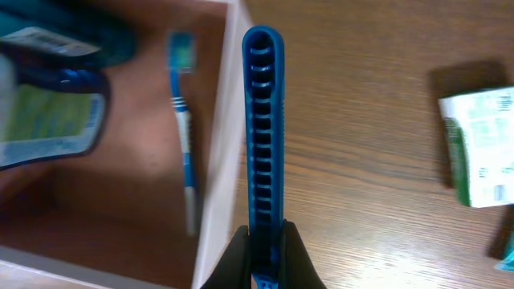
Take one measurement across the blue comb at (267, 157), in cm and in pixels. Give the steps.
Actual span ≈ 1.1 cm
Edge pixels: (247, 157), (283, 157)
Span in the image = 283 − 247 = 36 px
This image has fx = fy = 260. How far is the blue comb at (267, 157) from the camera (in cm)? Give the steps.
Distance from the camera = focal length × actual span / span in the image = 260 × 1.1 / 36 = 7.9 cm
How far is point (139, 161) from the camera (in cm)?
25.4
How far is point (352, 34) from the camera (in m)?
0.22
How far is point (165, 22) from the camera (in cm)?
23.7
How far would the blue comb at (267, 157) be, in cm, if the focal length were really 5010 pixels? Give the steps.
Distance from the camera = focal length × actual span / span in the image = 5010 × 1.1 / 36 = 153.1 cm
